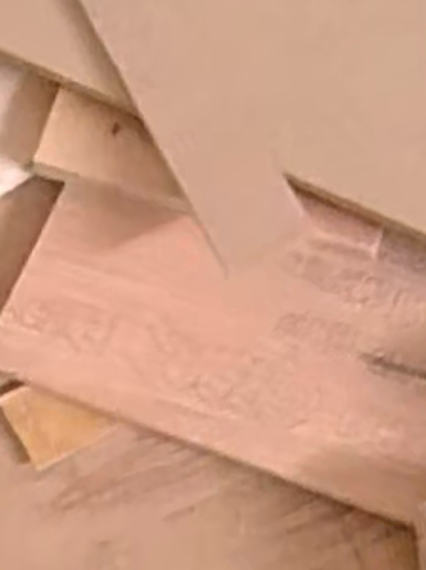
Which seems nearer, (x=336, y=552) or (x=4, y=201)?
(x=336, y=552)

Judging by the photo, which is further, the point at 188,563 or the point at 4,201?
the point at 4,201

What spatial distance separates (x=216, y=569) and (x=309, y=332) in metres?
0.124

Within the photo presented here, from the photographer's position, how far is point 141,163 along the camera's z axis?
60.6 centimetres

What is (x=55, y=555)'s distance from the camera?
0.555 meters

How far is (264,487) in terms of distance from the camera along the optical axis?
0.567 meters

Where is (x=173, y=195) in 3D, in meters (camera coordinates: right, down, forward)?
(-0.021, -0.048, 0.601)

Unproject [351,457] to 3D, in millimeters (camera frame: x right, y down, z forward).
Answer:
(68, 84, 559)

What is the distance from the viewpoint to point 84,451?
571 mm

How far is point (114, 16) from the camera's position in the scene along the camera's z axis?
0.666 meters

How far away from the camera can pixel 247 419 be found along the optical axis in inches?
22.37

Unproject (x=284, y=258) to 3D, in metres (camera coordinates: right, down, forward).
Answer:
(0.038, -0.014, 0.588)

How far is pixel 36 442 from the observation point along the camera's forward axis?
57.4 centimetres

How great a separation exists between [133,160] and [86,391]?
0.126 m

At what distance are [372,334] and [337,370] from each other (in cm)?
2.6

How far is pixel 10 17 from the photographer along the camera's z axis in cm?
66.2

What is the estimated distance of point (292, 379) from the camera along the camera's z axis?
57.2 centimetres

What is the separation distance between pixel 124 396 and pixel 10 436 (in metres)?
0.060

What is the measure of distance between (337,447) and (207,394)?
7.0 cm

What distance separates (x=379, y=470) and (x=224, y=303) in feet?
0.375
